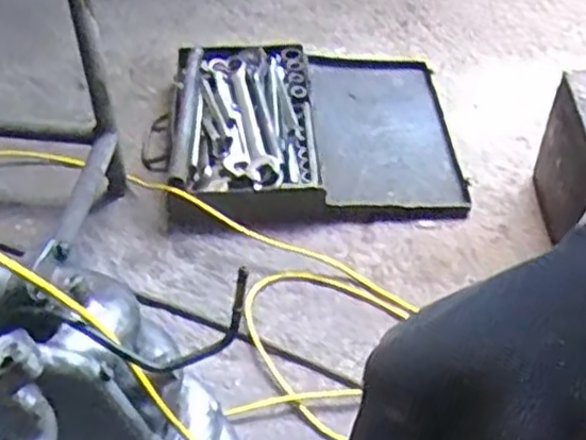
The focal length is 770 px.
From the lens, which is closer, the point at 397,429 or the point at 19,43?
the point at 397,429

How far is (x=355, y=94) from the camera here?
47.19 inches

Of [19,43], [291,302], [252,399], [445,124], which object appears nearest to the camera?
[252,399]

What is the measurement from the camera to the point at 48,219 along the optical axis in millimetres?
1028

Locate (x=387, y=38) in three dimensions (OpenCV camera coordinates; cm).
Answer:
(16.7, -32.0, 136.7)

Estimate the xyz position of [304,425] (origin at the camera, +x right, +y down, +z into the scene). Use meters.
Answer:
(0.012, 0.219, 0.813)

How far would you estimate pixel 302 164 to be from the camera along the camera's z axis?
1053 millimetres

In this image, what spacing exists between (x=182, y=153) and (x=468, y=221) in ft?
1.307

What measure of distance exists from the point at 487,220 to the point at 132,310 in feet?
2.082

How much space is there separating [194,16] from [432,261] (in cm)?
68.1

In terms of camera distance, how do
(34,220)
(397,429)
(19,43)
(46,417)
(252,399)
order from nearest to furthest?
(397,429) < (46,417) < (252,399) < (34,220) < (19,43)

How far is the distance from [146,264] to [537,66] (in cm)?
78.5

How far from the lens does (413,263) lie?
981 millimetres

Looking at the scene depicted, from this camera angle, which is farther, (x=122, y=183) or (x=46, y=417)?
(x=122, y=183)

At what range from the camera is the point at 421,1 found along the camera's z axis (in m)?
1.445

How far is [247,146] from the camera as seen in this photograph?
41.51 inches

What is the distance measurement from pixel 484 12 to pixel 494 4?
0.144 feet

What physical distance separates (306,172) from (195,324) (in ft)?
0.890

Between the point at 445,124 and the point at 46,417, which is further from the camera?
the point at 445,124

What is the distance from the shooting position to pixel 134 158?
1093mm

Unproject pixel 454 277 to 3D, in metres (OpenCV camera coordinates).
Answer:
(0.205, 0.074, 0.972)

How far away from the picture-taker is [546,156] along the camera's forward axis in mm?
1052

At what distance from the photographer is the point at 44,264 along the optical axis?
57.4cm
